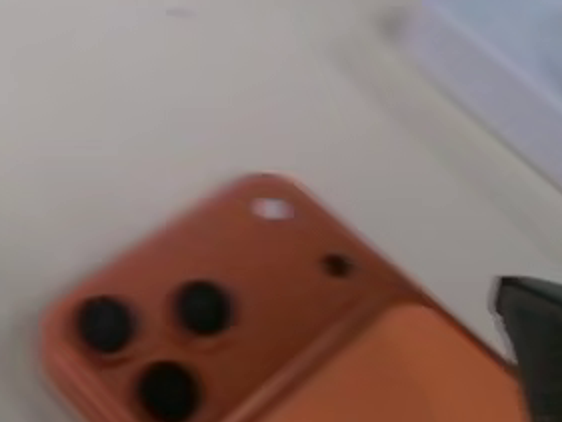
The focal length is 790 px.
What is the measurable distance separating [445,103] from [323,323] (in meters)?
0.074

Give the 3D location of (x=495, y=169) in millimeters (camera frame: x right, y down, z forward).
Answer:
(48, -9, 187)

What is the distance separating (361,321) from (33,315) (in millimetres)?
60

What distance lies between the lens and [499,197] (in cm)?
18.2

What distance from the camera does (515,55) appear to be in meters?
0.215

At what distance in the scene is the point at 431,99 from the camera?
19.7cm

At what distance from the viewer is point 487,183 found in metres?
0.183

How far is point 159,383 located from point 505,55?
12.3 centimetres

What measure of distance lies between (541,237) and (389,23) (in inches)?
2.70

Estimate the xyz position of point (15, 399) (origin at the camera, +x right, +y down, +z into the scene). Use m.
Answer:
(-0.044, 0.031, 0.125)

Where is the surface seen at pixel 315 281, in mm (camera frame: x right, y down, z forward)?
(6, 14, 153)

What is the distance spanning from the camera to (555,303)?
9.3cm

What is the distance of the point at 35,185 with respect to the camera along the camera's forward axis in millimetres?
153

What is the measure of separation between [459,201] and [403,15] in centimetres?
6.0

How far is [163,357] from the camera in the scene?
0.135 meters

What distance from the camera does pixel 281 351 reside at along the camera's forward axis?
14.1cm

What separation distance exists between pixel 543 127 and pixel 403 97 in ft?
0.107

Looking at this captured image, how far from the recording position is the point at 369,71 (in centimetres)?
19.8
